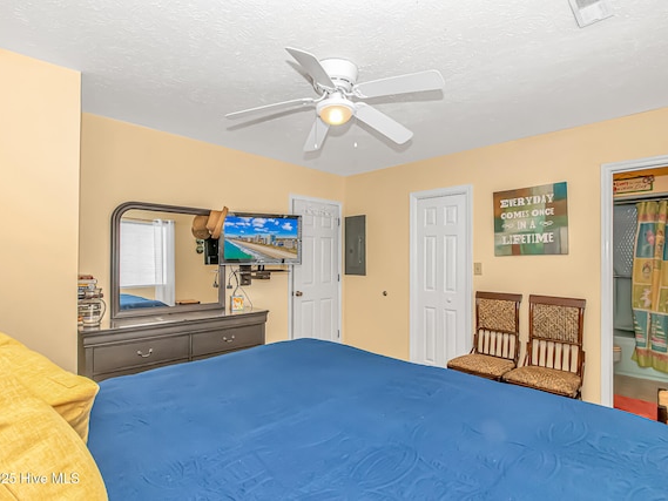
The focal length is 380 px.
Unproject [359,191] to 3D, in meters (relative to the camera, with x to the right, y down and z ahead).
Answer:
(0.34, -0.76, 4.88)

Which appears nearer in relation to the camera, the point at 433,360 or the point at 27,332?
the point at 27,332

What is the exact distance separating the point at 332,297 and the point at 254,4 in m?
3.69

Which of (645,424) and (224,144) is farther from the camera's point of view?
(224,144)

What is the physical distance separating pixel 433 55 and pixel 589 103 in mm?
1412

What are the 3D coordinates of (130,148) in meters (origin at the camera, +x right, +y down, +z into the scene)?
(-1.71, -0.86, 3.26)

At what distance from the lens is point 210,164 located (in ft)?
12.4

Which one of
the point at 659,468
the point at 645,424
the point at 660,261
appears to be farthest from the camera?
the point at 660,261

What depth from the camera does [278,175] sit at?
14.3 feet

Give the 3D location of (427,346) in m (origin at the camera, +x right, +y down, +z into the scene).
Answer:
(1.05, 1.07, 4.17)

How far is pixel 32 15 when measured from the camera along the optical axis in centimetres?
181

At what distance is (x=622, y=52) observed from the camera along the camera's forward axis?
1959mm

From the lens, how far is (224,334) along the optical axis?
339 cm

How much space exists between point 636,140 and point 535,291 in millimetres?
1428

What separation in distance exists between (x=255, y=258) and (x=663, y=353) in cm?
444

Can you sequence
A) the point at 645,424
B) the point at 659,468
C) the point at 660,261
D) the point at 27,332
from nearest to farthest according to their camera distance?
the point at 659,468
the point at 645,424
the point at 27,332
the point at 660,261

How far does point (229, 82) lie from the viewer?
241 cm

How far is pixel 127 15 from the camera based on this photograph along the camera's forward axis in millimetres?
1782

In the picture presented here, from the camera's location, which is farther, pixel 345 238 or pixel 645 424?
pixel 345 238

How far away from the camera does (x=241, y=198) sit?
4.02 metres

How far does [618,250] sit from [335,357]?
13.4 feet

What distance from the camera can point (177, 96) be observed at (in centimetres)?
266

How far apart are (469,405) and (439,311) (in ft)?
8.39
